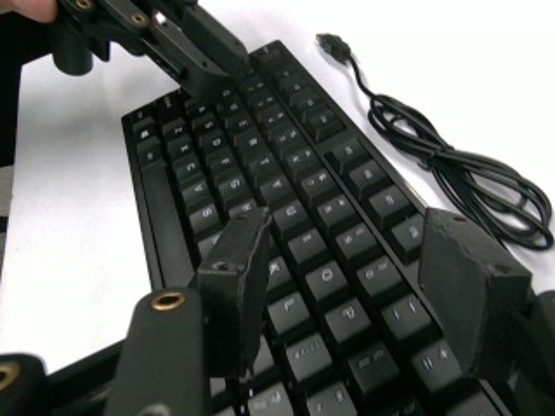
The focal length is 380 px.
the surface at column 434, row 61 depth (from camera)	24.6 cm
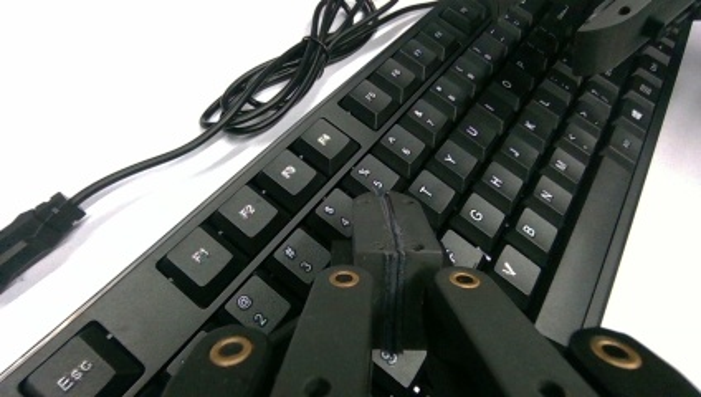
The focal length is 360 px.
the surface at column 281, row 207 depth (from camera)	11.7 cm
